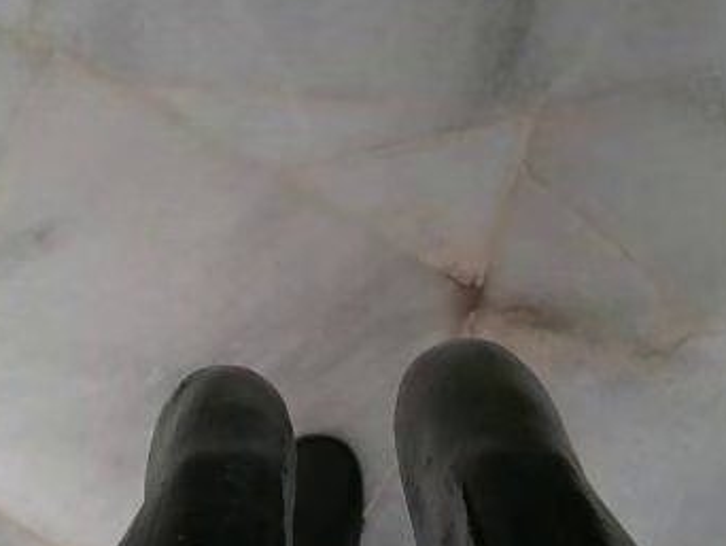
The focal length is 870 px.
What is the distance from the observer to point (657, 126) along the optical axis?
684 millimetres

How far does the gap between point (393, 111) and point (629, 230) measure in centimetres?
19.9

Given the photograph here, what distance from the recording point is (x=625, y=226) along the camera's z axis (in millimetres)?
673

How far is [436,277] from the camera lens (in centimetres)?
65.7

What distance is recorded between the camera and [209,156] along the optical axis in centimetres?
65.2

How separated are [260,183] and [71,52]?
17.5 centimetres

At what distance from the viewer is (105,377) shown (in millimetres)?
633

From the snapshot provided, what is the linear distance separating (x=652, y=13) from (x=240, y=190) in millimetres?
340

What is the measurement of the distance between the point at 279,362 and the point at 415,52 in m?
0.255

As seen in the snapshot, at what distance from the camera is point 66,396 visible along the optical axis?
2.068 ft

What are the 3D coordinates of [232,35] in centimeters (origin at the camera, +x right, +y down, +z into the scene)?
(-10.0, -17.9, 66.2)

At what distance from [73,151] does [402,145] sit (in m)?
0.248

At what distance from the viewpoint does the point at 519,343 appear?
657 mm

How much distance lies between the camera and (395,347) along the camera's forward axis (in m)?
0.649

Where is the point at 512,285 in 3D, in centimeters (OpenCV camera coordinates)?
(11.1, 1.0, 66.1)

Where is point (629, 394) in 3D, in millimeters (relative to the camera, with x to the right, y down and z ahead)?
(200, 92, 661)

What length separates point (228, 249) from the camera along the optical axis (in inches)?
25.47

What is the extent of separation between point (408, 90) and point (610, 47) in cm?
15.7
